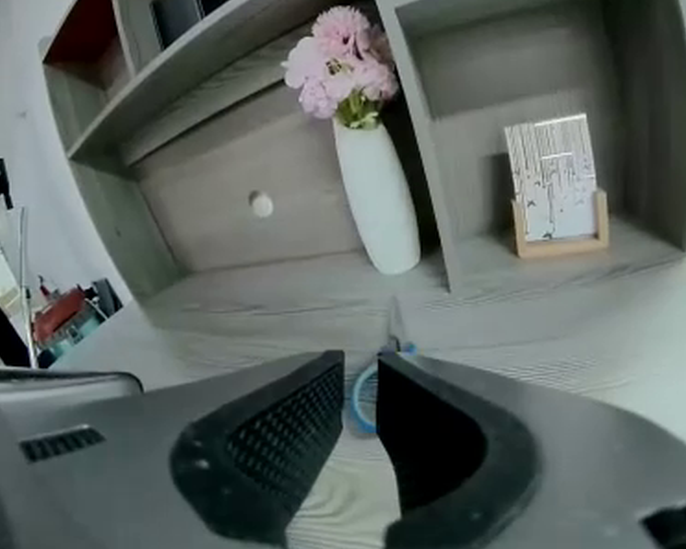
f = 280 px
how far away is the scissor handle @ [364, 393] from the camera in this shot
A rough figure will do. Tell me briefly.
The scissor handle @ [364, 393] appears at a camera distance of 22 centimetres.

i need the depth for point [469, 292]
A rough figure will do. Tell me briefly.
Relative to the camera, point [469, 292] sits at a depth of 27 centimetres.

